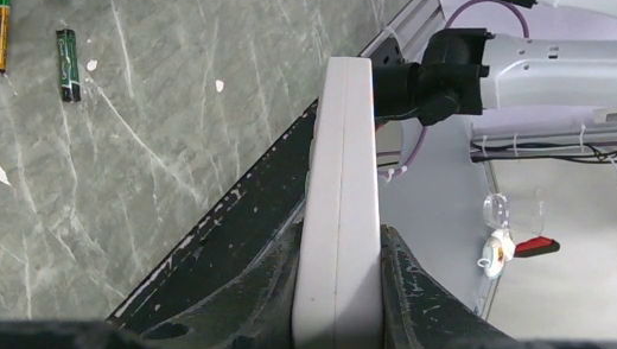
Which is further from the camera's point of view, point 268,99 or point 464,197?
point 464,197

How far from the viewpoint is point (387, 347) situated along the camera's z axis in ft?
0.33

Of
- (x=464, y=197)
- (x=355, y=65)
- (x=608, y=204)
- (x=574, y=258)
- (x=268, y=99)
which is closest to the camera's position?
(x=355, y=65)

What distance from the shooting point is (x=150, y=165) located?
0.37 metres

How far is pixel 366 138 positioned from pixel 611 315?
140.4 cm

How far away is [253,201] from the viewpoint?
1.477ft

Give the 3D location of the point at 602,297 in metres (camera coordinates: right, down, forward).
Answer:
(0.751, 0.315, 1.228)

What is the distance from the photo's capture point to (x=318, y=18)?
0.54m

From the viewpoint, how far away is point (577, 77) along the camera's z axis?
0.45 m

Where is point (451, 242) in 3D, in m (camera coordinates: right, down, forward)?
(0.226, 0.107, 0.788)

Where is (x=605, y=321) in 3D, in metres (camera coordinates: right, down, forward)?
(0.792, 0.392, 1.278)

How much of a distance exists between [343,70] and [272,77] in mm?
302

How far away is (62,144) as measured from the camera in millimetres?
325

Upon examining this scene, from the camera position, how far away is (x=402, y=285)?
3.75 inches

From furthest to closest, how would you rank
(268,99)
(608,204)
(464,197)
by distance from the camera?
(608,204), (464,197), (268,99)

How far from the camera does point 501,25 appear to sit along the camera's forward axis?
0.76m

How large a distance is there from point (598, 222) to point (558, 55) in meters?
0.79

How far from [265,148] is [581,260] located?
1.02 metres

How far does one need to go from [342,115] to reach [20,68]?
232mm

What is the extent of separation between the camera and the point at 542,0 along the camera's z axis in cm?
37.4

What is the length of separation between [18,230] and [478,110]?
402mm

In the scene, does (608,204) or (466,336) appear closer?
(466,336)

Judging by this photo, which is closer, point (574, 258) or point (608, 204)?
point (608, 204)
